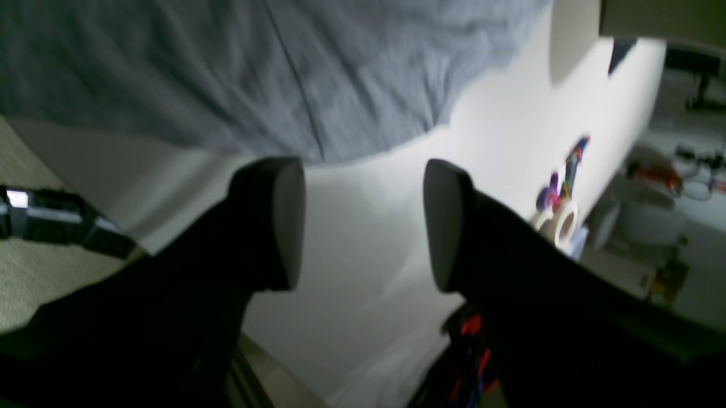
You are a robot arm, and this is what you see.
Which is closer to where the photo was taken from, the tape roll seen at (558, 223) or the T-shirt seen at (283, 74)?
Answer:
the T-shirt
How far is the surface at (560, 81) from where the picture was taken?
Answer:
54.9 cm.
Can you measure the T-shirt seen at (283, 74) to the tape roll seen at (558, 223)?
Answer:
I get 73.6 cm.
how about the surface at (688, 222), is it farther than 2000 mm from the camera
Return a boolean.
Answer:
true
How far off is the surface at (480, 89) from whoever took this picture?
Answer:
38.3 cm or so.
